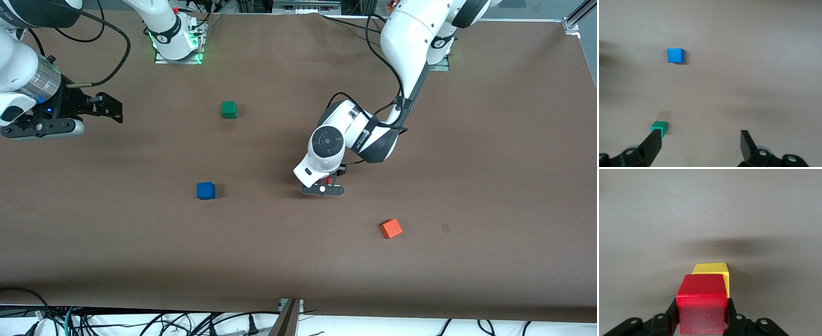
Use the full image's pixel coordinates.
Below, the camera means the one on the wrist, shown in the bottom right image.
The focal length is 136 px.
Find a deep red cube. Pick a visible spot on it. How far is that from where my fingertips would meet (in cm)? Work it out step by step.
Where the fingertips would meet: pixel (703, 304), depth ≈ 16.4 cm
Deep red cube: pixel (701, 294), depth ≈ 13.1 cm
Ahead = object depth − fingertip depth = 13.1 − 16.4 = -3.3 cm
Right of the fingertips ≈ 0.1 cm
Down from the fingertips ≈ -2.3 cm
Total distance = √(ahead² + right² + down²) = √((-3.3)² + 0.1² + (-2.3)²) = 4.0 cm
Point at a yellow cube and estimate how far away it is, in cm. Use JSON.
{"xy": [712, 270], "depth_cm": 19.2}
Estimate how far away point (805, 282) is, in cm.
22.7
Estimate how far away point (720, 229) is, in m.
0.21
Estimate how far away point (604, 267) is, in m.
0.23
